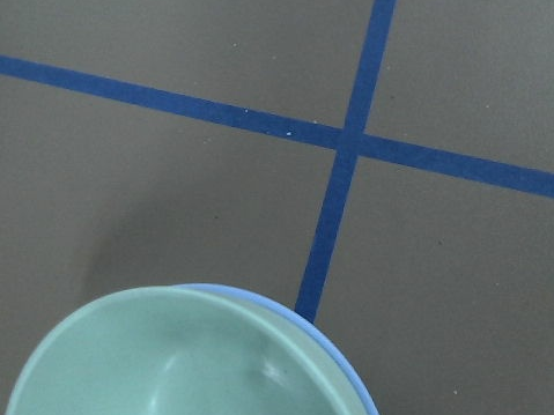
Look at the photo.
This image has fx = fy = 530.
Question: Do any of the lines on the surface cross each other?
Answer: Yes, they do.

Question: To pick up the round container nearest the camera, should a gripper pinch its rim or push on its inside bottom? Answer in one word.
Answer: Rim

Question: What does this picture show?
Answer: A pale green bowl sits in front of a blue-rimmed item on a dark grey surface marked with crossing blue lines.

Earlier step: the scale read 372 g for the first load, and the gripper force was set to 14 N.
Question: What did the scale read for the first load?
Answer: The scale read 372 g for the first load.

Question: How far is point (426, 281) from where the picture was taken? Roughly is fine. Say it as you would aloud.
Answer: Twenty-two centimetres

